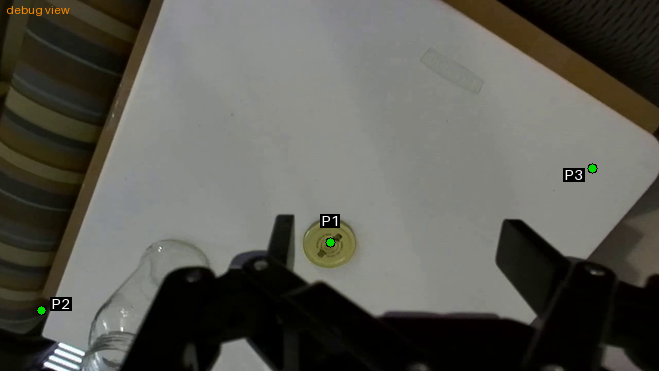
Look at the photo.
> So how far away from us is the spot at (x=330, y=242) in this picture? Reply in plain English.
The spot at (x=330, y=242) sits 46.3 cm from the camera.
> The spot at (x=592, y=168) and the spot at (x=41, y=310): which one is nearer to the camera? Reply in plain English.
Between the spot at (x=592, y=168) and the spot at (x=41, y=310), the lens is nearest to the spot at (x=592, y=168).
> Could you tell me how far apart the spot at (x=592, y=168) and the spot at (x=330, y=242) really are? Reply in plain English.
Taking depth into account, the spot at (x=592, y=168) and the spot at (x=330, y=242) are 33.2 cm apart.
